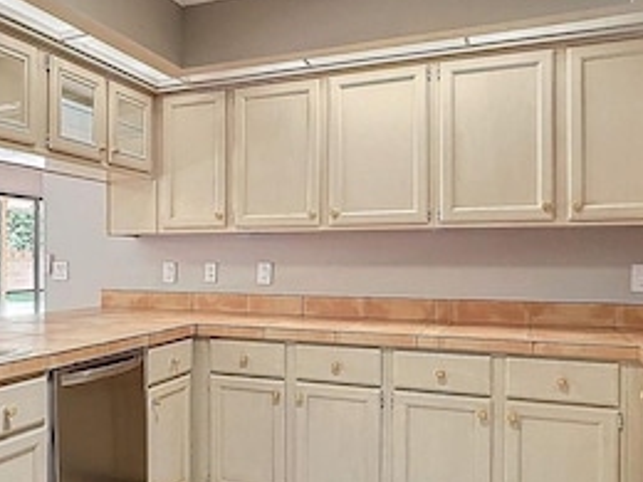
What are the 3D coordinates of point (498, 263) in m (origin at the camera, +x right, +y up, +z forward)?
(0.79, -0.12, 3.45)

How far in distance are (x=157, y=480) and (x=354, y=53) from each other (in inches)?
84.0

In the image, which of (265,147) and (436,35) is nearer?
(436,35)

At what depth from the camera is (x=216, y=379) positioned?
10.4 feet

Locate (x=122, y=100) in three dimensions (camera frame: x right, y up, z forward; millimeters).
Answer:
(-1038, 723, 3299)

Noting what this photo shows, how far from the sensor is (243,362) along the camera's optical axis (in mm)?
3151

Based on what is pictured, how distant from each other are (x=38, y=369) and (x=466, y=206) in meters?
2.04

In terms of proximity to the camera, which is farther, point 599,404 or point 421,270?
point 421,270

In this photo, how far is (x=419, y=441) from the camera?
2.96 m

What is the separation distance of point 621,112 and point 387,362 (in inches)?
55.6

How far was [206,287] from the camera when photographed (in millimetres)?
3825

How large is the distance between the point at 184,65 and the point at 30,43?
0.84 m

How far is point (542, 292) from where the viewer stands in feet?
11.2

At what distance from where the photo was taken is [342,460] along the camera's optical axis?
303 centimetres

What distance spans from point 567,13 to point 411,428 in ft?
5.71

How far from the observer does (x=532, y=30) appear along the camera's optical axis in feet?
9.92

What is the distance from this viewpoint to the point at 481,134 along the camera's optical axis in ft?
10.6

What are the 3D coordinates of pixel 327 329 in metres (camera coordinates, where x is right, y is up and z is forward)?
(0.00, -0.41, 3.06)

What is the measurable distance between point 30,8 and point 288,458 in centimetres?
222

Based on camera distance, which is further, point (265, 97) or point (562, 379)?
point (265, 97)

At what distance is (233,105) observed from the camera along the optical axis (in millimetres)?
3555
